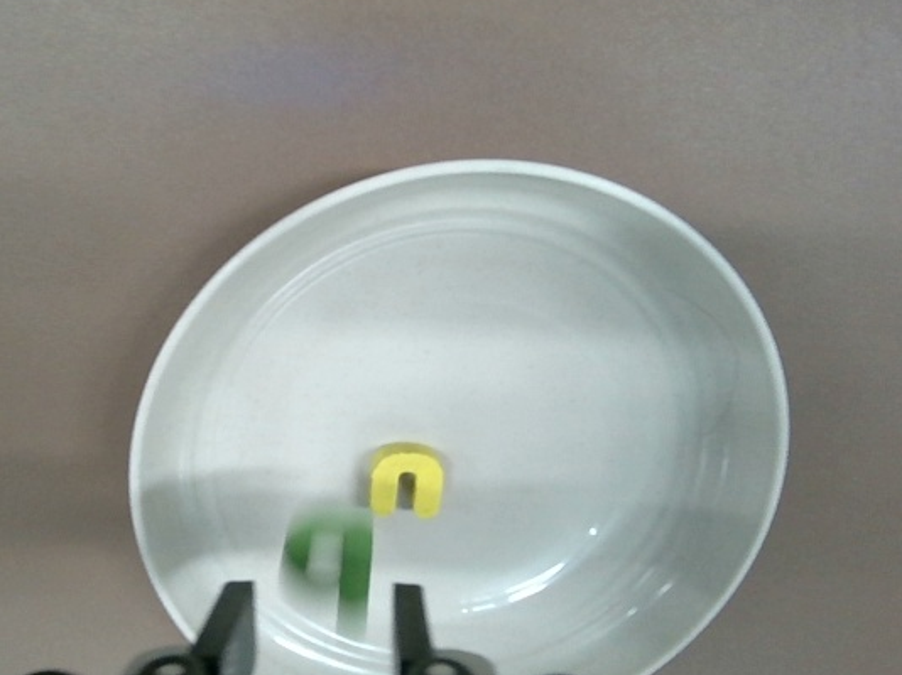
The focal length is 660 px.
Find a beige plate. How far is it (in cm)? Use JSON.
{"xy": [620, 368], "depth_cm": 20.7}
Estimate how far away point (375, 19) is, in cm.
17.3
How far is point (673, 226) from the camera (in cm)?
17.3
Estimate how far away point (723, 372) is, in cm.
19.7
